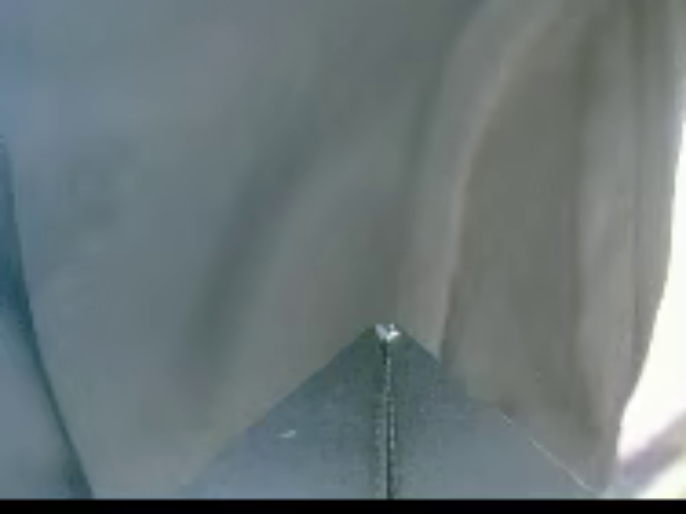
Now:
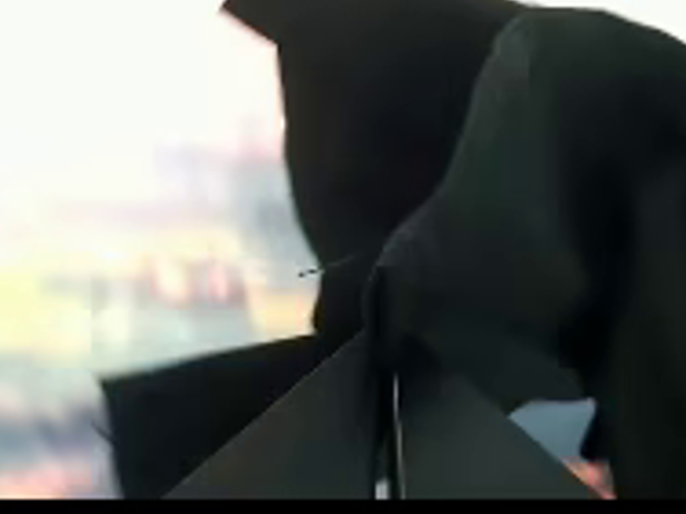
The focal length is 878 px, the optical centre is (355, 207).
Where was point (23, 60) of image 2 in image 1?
out of view
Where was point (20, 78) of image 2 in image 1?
out of view
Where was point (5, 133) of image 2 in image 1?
out of view
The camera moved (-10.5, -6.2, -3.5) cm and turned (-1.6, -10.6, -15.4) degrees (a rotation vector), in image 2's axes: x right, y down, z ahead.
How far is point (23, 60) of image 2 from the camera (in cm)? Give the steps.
Match in image 1: out of view, so can't triangulate
Depth by eye ≈ 26.8 cm
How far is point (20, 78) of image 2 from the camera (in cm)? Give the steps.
Match in image 1: out of view, so can't triangulate
Depth by eye ≈ 26.7 cm
